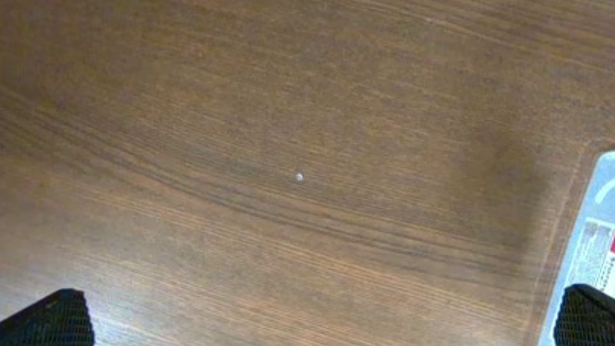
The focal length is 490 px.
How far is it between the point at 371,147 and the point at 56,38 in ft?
0.843

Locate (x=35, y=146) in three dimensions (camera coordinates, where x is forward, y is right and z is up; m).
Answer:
(0.388, -0.210, 0.021)

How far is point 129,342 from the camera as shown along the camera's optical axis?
1.255ft

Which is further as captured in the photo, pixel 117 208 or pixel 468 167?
pixel 117 208

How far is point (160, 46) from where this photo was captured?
0.371 metres

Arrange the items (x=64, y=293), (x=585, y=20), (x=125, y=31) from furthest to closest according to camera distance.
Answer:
(x=125, y=31), (x=585, y=20), (x=64, y=293)

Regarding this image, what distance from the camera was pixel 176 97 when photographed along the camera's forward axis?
37.0cm

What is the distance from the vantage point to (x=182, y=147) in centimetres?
37.1

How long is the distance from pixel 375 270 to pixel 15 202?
0.922ft

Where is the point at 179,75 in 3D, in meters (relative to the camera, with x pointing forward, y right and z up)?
(0.370, -0.095, 0.074)

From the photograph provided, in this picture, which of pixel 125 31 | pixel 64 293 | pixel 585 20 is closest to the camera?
pixel 64 293

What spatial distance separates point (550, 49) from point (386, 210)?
161 mm

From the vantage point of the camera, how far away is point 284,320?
1.197ft

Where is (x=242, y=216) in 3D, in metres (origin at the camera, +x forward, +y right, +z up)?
(0.366, -0.047, -0.031)

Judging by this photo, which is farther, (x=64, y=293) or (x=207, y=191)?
(x=207, y=191)

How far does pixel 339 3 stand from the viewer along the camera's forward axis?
351mm

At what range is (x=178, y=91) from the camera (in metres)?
0.370

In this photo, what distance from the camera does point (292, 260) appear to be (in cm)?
36.2

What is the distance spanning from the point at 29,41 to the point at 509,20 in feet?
1.191

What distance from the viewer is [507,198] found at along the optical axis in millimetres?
339

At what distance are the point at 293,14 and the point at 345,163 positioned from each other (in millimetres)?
115

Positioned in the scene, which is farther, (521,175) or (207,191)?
(207,191)

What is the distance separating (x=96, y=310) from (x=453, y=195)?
279mm
